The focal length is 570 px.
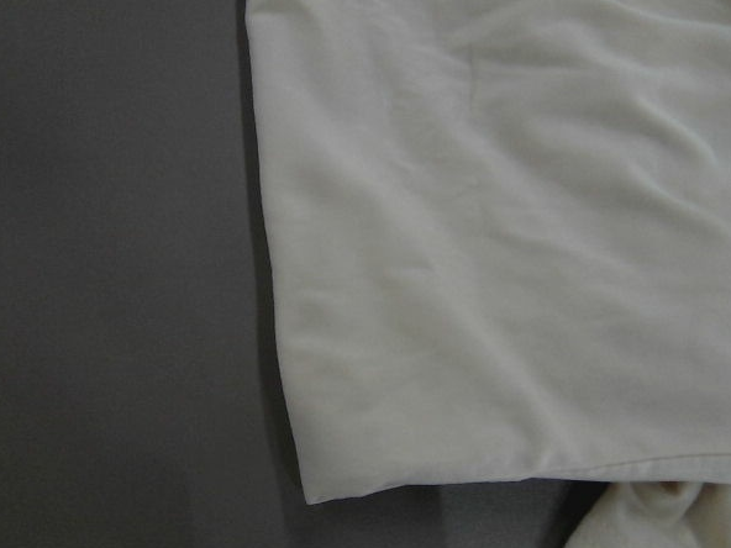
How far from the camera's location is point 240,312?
17.5 centimetres

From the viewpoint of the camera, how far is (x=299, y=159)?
0.604 feet

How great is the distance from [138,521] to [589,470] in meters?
0.132

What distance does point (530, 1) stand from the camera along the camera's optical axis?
0.220m

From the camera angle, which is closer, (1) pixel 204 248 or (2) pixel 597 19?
(1) pixel 204 248

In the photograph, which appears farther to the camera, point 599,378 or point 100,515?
point 599,378

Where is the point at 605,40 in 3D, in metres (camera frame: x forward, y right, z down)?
(0.223, 0.093, -0.091)

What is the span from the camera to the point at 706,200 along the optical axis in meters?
0.216

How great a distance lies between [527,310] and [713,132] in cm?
11.4

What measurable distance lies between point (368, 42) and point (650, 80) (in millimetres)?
112

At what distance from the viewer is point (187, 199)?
0.178m

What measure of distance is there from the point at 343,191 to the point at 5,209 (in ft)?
0.327

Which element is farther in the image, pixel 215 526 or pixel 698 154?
pixel 698 154

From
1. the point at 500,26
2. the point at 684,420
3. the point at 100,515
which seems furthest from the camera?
the point at 500,26

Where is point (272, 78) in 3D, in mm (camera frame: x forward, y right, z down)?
(189, -31, -64)

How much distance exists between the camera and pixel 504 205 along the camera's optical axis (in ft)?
0.651

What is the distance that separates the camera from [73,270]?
0.547 feet

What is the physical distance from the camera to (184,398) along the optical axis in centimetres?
16.7

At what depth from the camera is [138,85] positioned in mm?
182

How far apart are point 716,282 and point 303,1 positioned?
174mm

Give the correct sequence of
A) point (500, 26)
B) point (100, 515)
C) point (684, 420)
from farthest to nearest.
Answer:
point (500, 26) > point (684, 420) > point (100, 515)

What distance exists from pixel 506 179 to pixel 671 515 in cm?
12.0

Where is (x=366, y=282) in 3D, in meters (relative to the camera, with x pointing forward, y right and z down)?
(0.181, 0.000, 0.003)
